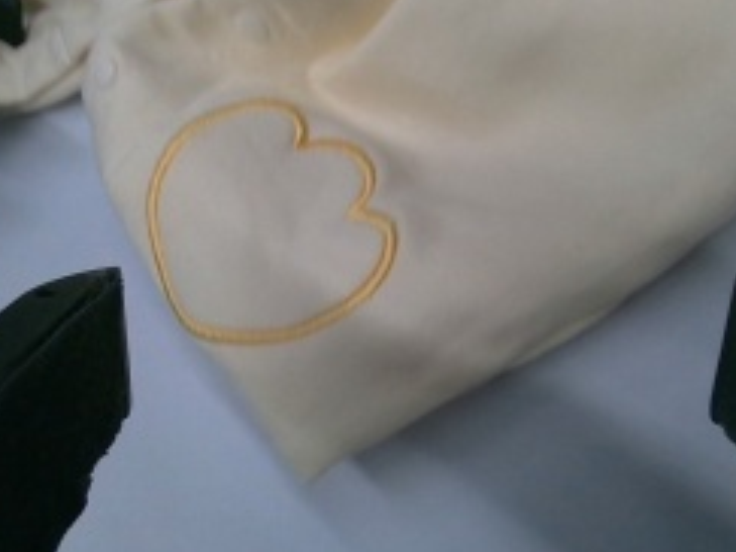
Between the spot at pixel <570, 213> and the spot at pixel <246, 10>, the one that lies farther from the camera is the spot at pixel <246, 10>.
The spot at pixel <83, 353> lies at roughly 7.6cm from the camera.
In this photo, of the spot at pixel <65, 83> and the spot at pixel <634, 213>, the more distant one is the spot at pixel <65, 83>.
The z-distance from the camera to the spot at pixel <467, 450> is 14.1cm.
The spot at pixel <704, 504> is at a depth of 12.3cm.
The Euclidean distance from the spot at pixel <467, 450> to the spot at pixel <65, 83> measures 18.7cm.
